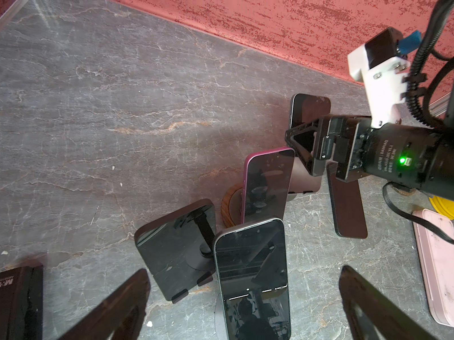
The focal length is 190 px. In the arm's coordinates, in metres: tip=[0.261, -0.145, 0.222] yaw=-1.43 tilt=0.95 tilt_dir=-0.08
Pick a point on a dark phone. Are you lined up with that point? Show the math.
Dark phone: at (251, 276)
Where the gripper would land if lowered vertically: (213, 274)
Gap right in the image ≈ 0.037 m
Gap up in the image ≈ -0.003 m
Image right, in the arm's axes = (cos(yaw), sin(yaw)) = (cos(-1.43), sin(-1.43)) = (0.140, -0.990)
Image up, in the arm's axes = (-sin(yaw), cos(yaw)) = (0.990, 0.140)
Move = gap right · image right + gap up · image up = 0.037 · (0.140, -0.990) + (-0.003) · (0.990, 0.140) = (0.002, -0.037) m
Goal = tip + move = (0.261, -0.145) + (0.002, -0.037) = (0.263, -0.182) m
Distance to move = √(0.002² + (-0.037)²) = 0.037 m
Lined up (within 0.02 m)? 0.037 ≥ 0.02, so no
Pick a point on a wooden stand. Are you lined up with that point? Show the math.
Wooden stand: at (229, 203)
Where the gripper would land if lowered vertically: (213, 274)
Gap right in the image ≈ 0.039 m
Gap up in the image ≈ 0.096 m
Image right, in the arm's axes = (cos(yaw), sin(yaw)) = (cos(-1.43), sin(-1.43)) = (0.140, -0.990)
Image up, in the arm's axes = (-sin(yaw), cos(yaw)) = (0.990, 0.140)
Move = gap right · image right + gap up · image up = 0.039 · (0.140, -0.990) + 0.096 · (0.990, 0.140) = (0.101, -0.025) m
Goal = tip + move = (0.261, -0.145) + (0.101, -0.025) = (0.362, -0.170) m
Distance to move = √(0.101² + (-0.025)²) = 0.104 m
Lined up (within 0.02 m)? 0.104 ≥ 0.02, so no
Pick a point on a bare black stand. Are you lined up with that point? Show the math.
Bare black stand: at (177, 250)
Where the gripper would land if lowered vertically: (213, 274)
Gap right in the image ≈ -0.034 m
Gap up in the image ≈ 0.020 m
Image right, in the arm's axes = (cos(yaw), sin(yaw)) = (cos(-1.43), sin(-1.43)) = (0.140, -0.990)
Image up, in the arm's axes = (-sin(yaw), cos(yaw)) = (0.990, 0.140)
Move = gap right · image right + gap up · image up = -0.034 · (0.140, -0.990) + 0.020 · (0.990, 0.140) = (0.015, 0.036) m
Goal = tip + move = (0.261, -0.145) + (0.015, 0.036) = (0.276, -0.109) m
Distance to move = √(0.015² + 0.036²) = 0.039 m
Lined up (within 0.02 m)? 0.039 ≥ 0.02, so no
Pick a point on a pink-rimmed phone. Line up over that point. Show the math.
Pink-rimmed phone: at (267, 182)
Where the gripper would land if lowered vertically: (213, 274)
Gap right in the image ≈ 0.065 m
Gap up in the image ≈ 0.095 m
Image right, in the arm's axes = (cos(yaw), sin(yaw)) = (cos(-1.43), sin(-1.43)) = (0.140, -0.990)
Image up, in the arm's axes = (-sin(yaw), cos(yaw)) = (0.990, 0.140)
Move = gap right · image right + gap up · image up = 0.065 · (0.140, -0.990) + 0.095 · (0.990, 0.140) = (0.103, -0.051) m
Goal = tip + move = (0.261, -0.145) + (0.103, -0.051) = (0.364, -0.196) m
Distance to move = √(0.103² + (-0.051)²) = 0.115 m
Lined up before moving (within 0.02 m)? 0.115 ≥ 0.02, so no
